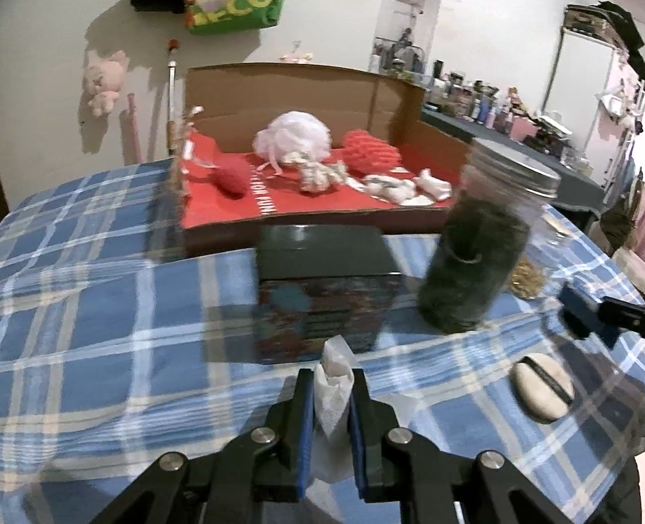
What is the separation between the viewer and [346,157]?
0.377 metres

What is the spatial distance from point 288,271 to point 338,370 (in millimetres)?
46

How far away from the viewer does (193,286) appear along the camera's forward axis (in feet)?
0.632

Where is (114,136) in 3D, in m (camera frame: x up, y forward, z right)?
(0.550, 0.960, -0.853)

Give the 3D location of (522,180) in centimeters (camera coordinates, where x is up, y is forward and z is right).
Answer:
(4.6, 12.8, 10.2)

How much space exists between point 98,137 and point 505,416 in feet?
4.756

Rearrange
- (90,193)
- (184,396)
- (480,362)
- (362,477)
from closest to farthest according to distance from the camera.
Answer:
(362,477) → (184,396) → (480,362) → (90,193)

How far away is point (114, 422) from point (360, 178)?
0.365 m

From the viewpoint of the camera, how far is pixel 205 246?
0.207m

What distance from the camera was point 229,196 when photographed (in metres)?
0.295

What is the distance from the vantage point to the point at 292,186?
0.335m

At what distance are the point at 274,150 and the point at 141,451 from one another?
34.7 centimetres

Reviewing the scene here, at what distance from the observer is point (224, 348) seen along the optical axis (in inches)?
6.45

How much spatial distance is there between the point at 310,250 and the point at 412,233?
162mm

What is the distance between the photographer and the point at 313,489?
0.354 feet

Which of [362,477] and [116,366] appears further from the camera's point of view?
[116,366]

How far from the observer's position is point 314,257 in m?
0.136

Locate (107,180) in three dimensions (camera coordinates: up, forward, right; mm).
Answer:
(126, 340, -303)

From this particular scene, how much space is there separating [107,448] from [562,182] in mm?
1499

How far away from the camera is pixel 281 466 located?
6.5cm

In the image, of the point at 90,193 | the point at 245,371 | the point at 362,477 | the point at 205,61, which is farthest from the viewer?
the point at 205,61

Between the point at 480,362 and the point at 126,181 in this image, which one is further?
the point at 126,181

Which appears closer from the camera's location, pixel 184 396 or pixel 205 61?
pixel 184 396
